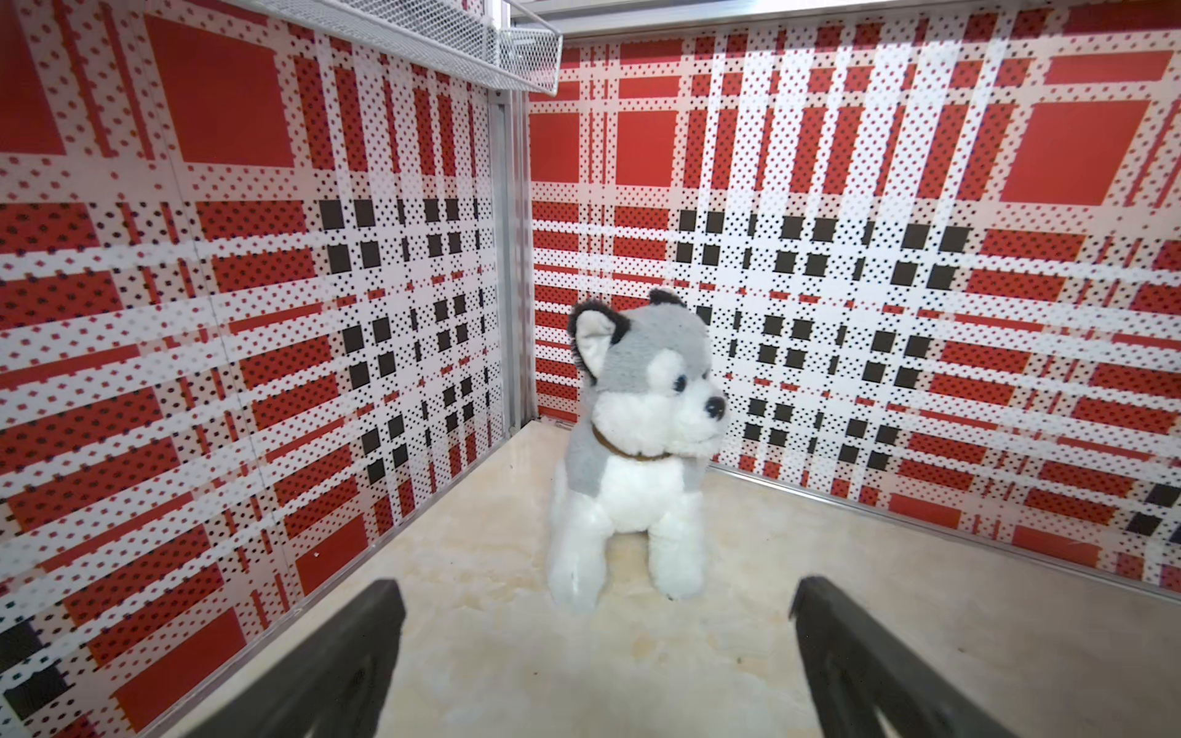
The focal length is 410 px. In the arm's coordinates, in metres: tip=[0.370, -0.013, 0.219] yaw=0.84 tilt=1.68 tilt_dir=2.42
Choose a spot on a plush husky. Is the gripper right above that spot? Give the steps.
Plush husky: at (638, 461)
Spot straight below the gripper: below the picture
Offset right in the picture ≈ 0.036 m
Offset up in the picture ≈ 0.203 m
Picture right, in the arm's axes = (cos(yaw), sin(yaw)) = (cos(0.84), sin(0.84)) = (0.667, 0.745)
Picture up, in the arm's axes = (-sin(yaw), cos(yaw)) = (-0.745, 0.667)
Move = offset right × picture right + offset up × picture up = 0.036 × (0.667, 0.745) + 0.203 × (-0.745, 0.667) = (-0.127, 0.162) m
Target = tip + move = (0.370, -0.013) + (-0.127, 0.162) = (0.243, 0.149) m
Distance to move = √((-0.127)² + 0.162²) = 0.206 m
Lined up (within 0.02 m)? 0.206 ≥ 0.02, so no
